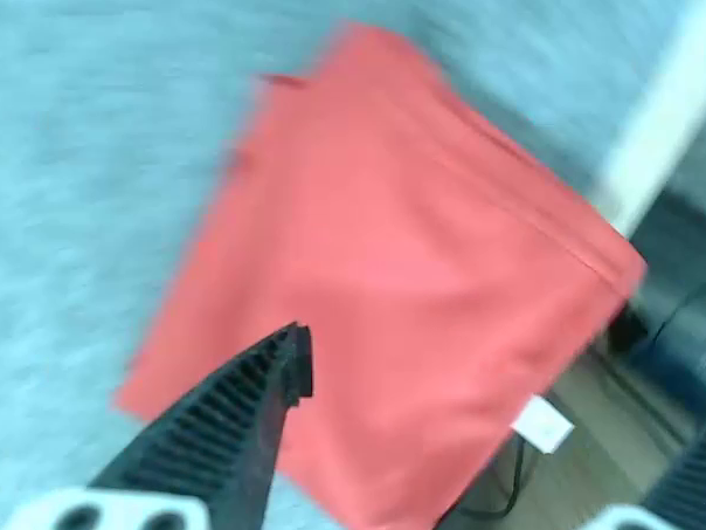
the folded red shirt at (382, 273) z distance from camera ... 9 inches
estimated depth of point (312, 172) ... 8 inches
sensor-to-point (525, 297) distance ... 9 inches
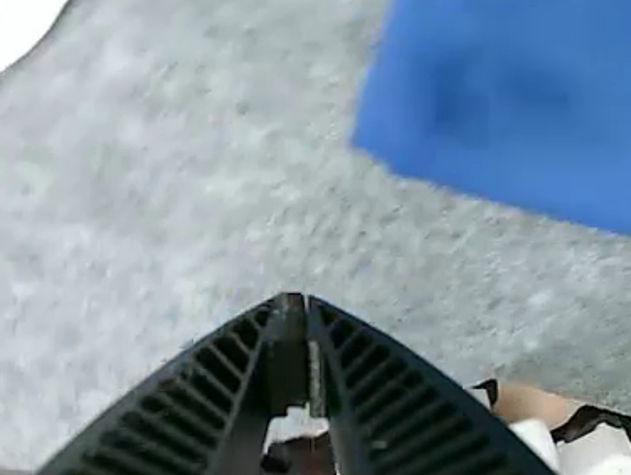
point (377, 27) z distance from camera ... 7 inches
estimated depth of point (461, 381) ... 9 inches
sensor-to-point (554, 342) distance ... 9 inches
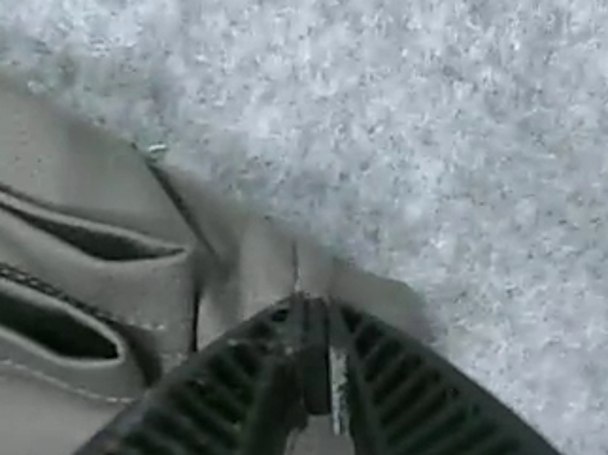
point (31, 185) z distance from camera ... 6 inches
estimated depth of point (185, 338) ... 6 inches
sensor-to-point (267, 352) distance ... 5 inches
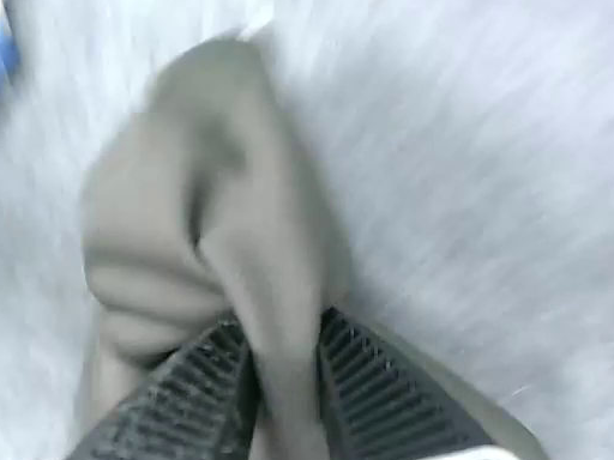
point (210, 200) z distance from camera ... 6 inches
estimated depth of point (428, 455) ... 3 inches
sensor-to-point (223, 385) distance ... 4 inches
